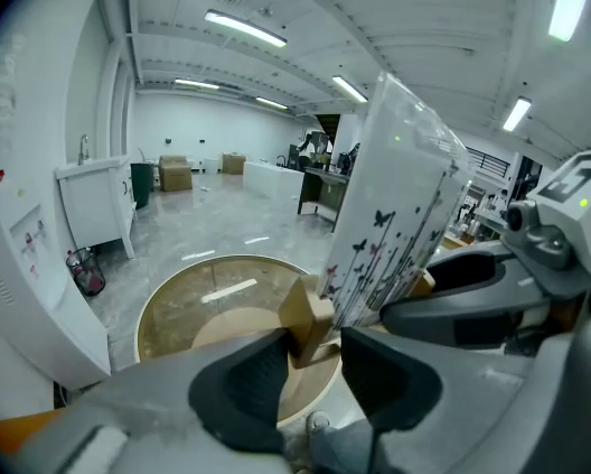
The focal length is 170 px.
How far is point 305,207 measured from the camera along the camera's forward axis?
2.46 m

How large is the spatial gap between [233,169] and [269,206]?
2.95 metres

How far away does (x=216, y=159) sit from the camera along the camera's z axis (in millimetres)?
4627

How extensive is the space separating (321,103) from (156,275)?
16.553ft

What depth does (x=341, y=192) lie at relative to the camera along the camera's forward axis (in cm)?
187.8

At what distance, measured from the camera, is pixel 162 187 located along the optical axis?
101.42 inches

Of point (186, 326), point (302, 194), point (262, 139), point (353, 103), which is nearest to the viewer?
point (186, 326)

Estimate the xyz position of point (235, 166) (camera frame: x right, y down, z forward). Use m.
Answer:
(-1.740, -2.037, 4.603)

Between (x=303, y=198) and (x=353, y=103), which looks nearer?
(x=303, y=198)

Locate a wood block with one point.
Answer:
(309,314)

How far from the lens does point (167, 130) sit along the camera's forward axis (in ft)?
11.50

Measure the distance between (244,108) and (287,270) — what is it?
18.595 feet

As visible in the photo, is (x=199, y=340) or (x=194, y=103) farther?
(x=194, y=103)

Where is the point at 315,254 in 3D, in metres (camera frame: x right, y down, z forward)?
(0.177, 0.163, 1.512)

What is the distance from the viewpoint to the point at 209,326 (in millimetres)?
590

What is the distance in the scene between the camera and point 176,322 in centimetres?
46.8

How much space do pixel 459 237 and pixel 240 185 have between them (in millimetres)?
3870

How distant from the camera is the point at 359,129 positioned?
12.280 feet
